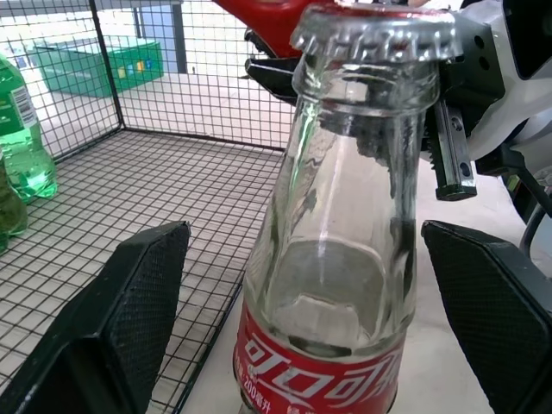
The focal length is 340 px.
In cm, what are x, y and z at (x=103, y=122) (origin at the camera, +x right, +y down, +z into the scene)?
(-24.2, -11.9, 47.7)

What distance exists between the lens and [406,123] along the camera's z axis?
0.08 metres

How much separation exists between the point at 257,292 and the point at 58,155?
1.216 feet

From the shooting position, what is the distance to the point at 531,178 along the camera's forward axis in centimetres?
18.7

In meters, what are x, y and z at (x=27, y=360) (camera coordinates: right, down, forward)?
(-0.041, 0.025, 0.055)

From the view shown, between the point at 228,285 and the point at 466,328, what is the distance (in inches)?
6.88

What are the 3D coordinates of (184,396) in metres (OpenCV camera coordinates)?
(-0.046, 0.096, 0.170)

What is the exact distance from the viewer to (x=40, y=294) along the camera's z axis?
222mm

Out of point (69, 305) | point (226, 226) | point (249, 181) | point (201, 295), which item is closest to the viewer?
point (69, 305)

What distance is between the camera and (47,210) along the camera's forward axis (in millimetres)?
300

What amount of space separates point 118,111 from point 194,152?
12.9 cm

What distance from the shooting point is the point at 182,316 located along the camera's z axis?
21.2cm

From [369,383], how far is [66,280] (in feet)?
0.72

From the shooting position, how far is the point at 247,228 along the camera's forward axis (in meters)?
0.29

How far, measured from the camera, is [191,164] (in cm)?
38.6

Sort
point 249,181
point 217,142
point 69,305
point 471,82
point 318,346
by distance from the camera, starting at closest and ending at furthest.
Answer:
point 69,305 < point 318,346 < point 471,82 < point 249,181 < point 217,142

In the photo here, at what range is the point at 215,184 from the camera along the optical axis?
35.0 centimetres

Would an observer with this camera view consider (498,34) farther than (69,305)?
Yes

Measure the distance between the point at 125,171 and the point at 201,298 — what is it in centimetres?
20.7

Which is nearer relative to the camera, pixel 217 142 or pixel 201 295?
pixel 201 295

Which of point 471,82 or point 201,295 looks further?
point 201,295

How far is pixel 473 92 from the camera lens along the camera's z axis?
13.5 cm

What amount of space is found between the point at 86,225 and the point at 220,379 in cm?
18.4
